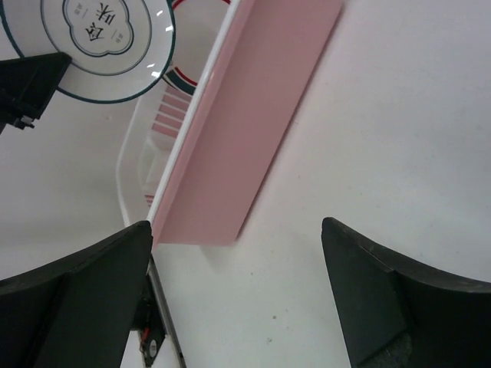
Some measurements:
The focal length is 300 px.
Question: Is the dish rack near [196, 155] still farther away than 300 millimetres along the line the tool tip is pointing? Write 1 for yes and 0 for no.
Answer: 0

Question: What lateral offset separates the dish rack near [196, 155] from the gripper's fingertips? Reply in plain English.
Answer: The lateral offset of the dish rack near [196, 155] from the gripper fingertips is 0.052 metres left.

